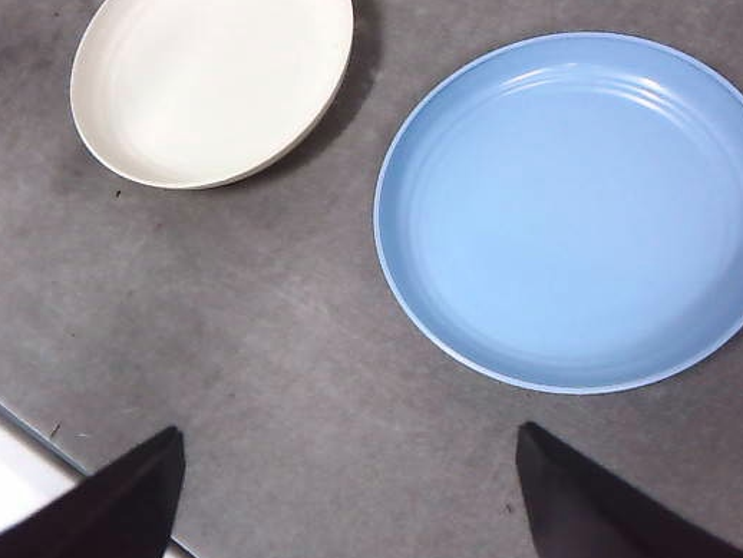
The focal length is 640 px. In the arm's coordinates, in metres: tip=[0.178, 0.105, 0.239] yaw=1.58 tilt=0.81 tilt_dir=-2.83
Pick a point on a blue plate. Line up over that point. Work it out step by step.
Blue plate: at (583, 202)
Spot straight below the gripper: (480, 518)
Offset right in the image ≈ 0.066 m
Offset up in the image ≈ 0.159 m
Image right, in the arm's axes = (cos(yaw), sin(yaw)) = (cos(1.58), sin(1.58)) = (-0.009, 1.000)
Image up, in the arm's axes = (-sin(yaw), cos(yaw)) = (-1.000, -0.009)
Move = offset right · image right + offset up · image up = 0.066 · (-0.009, 1.000) + 0.159 · (-1.000, -0.009) = (-0.160, 0.065) m
Target = tip + move = (0.178, 0.105) + (-0.160, 0.065) = (0.018, 0.170) m
Distance to move = √((-0.160)² + 0.065²) = 0.173 m
Lined up before the move (within 0.02 m)? 0.173 ≥ 0.02, so no
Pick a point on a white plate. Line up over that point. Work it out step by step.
White plate: at (210, 62)
Spot straight below the gripper: (480, 518)
Offset right in the image ≈ -0.160 m
Offset up in the image ≈ 0.294 m
Image right, in the arm's axes = (cos(yaw), sin(yaw)) = (cos(1.58), sin(1.58)) = (-0.009, 1.000)
Image up, in the arm's axes = (-sin(yaw), cos(yaw)) = (-1.000, -0.009)
Move = offset right · image right + offset up · image up = -0.160 · (-0.009, 1.000) + 0.294 · (-1.000, -0.009) = (-0.293, -0.163) m
Target = tip + move = (0.178, 0.105) + (-0.293, -0.163) = (-0.115, -0.058) m
Distance to move = √((-0.293)² + (-0.163)²) = 0.335 m
Lined up before the move (within 0.02 m)? 0.335 ≥ 0.02, so no
